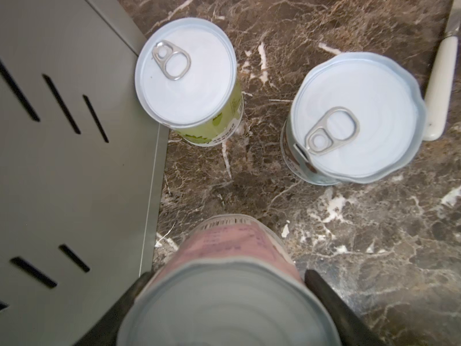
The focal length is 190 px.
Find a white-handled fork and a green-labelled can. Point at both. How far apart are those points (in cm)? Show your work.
White-handled fork: at (438, 90), depth: about 15.6 cm
Green-labelled can: at (189, 74), depth: about 13.8 cm
Gap across the image: about 19.7 cm
Depth gap = 15.6 - 13.8 = 1.8 cm
Total distance = sqrt(gap across the image^2 + depth gap^2) = sqrt(19.7^2 + 1.8^2) = 19.8 cm
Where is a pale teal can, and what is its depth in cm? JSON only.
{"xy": [355, 120], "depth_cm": 11.6}
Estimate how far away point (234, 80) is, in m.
0.13
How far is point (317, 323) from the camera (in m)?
0.06
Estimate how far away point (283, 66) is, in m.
0.19
